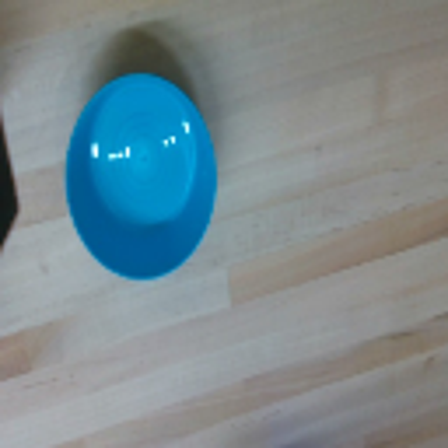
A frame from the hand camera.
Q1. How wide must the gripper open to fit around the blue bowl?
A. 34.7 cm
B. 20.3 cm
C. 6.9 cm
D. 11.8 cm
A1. D

